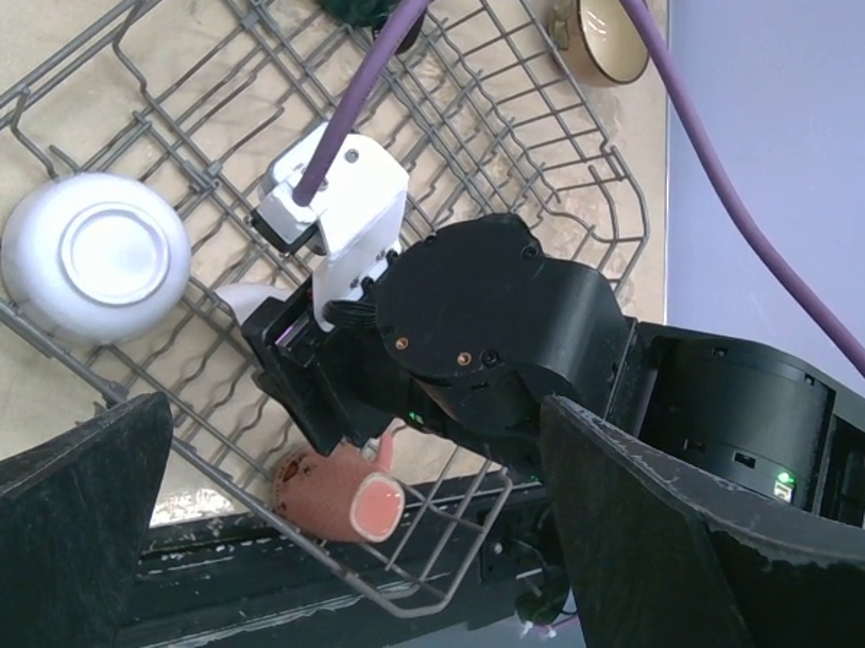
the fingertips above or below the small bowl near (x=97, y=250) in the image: Below.
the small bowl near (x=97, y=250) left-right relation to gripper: Left.
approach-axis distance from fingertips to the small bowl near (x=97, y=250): 0.178 meters.
